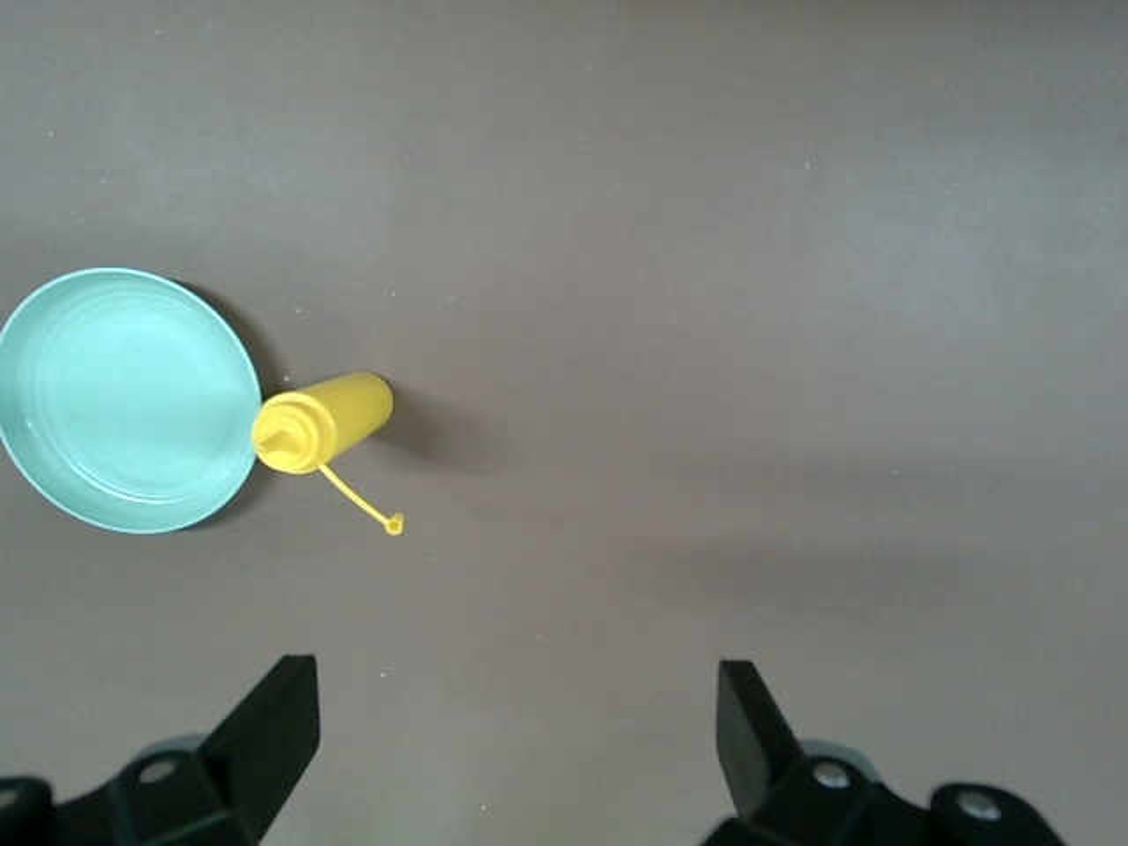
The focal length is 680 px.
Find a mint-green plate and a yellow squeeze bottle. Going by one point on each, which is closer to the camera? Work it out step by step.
Mint-green plate: at (131, 397), depth ≈ 51.9 cm
Yellow squeeze bottle: at (304, 427), depth ≈ 37.9 cm
Depths: 37.9 < 51.9
Closer: yellow squeeze bottle
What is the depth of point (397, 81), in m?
0.480
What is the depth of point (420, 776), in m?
0.587
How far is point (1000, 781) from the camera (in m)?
0.589
